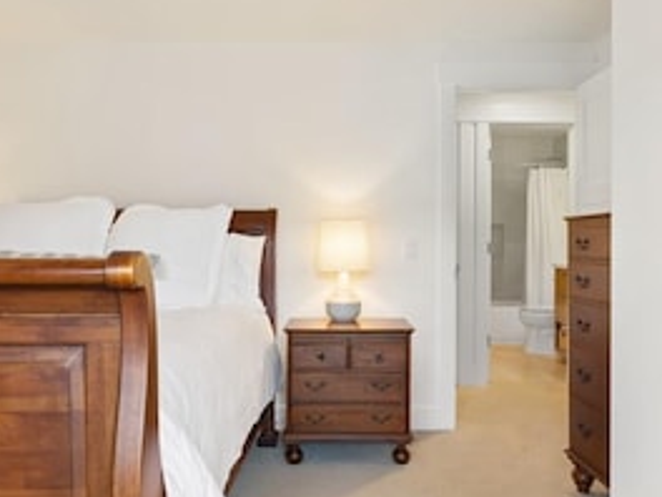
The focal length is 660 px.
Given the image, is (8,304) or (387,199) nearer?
(8,304)

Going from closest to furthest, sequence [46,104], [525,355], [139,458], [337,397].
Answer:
1. [139,458]
2. [337,397]
3. [46,104]
4. [525,355]

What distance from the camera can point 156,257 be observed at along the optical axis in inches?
127

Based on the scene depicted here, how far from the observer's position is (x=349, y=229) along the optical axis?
353 centimetres

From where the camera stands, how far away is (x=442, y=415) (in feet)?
12.4

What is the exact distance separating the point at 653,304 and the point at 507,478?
161cm

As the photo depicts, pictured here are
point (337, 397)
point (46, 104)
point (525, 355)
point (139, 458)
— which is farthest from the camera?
point (525, 355)

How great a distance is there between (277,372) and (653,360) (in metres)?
2.25

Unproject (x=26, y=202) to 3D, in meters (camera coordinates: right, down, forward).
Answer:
(-1.74, -0.27, 3.82)

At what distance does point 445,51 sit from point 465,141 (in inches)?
50.9

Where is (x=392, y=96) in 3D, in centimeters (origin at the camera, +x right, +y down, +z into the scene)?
(36, -88, 380)

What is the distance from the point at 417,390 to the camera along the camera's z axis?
3793 millimetres

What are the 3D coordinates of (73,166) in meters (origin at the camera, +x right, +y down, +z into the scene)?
(-1.47, -0.47, 3.83)

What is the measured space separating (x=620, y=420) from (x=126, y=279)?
141 cm

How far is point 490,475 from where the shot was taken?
303cm

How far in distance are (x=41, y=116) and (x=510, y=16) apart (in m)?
2.67

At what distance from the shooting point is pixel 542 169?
6737 mm

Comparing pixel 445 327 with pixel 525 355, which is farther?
pixel 525 355

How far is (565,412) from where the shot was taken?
4.17 meters

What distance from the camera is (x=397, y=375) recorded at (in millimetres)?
3264

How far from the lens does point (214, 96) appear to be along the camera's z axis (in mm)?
3823

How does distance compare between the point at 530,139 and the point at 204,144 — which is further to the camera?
the point at 530,139

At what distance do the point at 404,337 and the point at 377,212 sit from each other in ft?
2.76
